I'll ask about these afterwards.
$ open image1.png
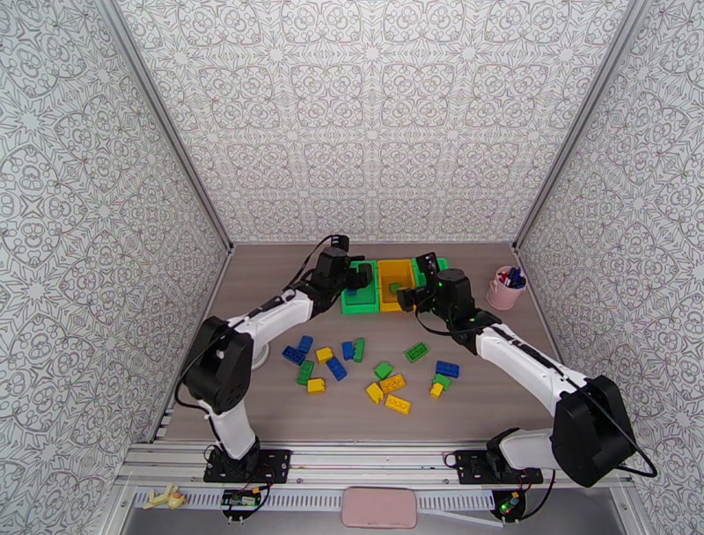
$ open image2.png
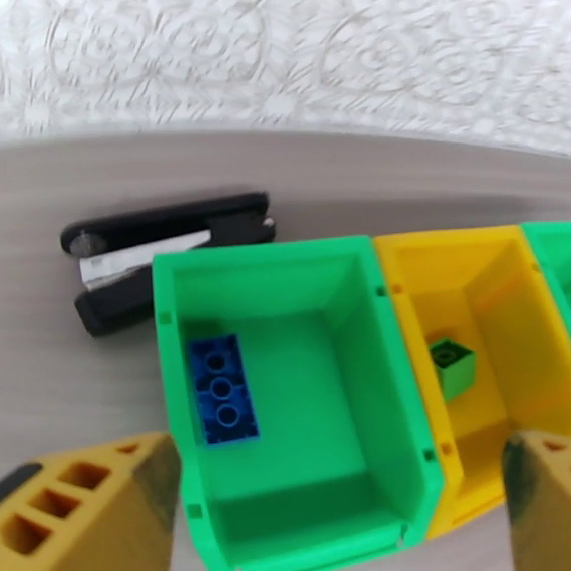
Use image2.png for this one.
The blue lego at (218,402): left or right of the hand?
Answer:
left
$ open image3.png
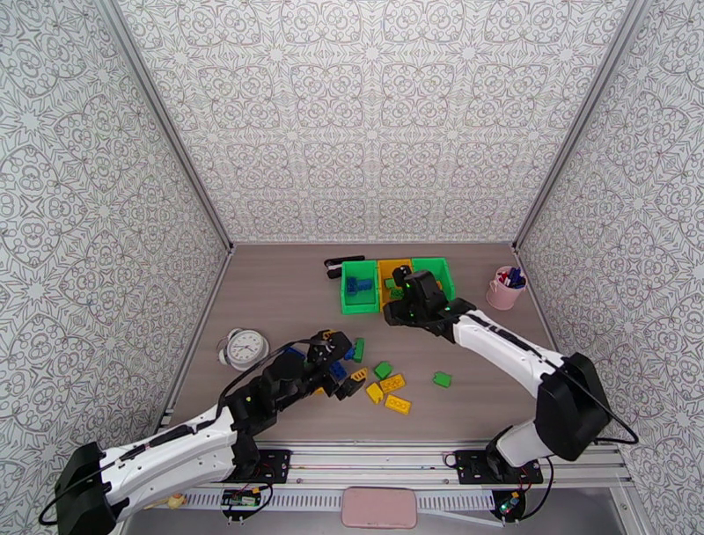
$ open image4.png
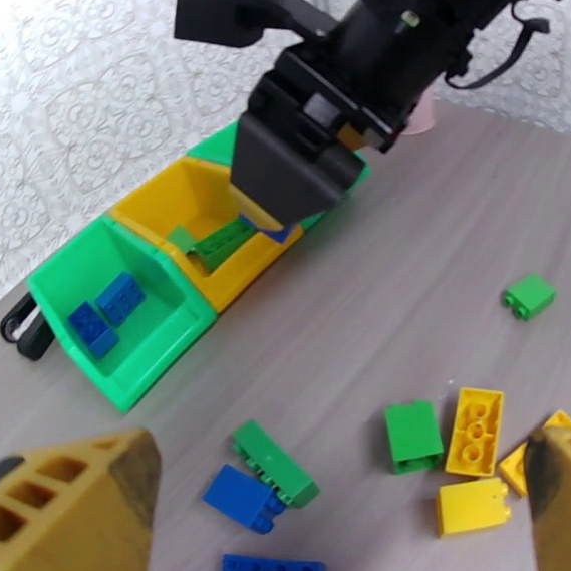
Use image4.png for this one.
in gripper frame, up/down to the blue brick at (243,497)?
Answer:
down 156 mm
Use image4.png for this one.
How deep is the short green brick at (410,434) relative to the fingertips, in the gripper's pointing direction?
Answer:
110 mm
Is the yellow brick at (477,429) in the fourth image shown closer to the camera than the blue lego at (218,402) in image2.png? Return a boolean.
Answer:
false
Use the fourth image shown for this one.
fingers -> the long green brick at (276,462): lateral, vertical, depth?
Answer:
left 39 mm, down 147 mm and forward 100 mm
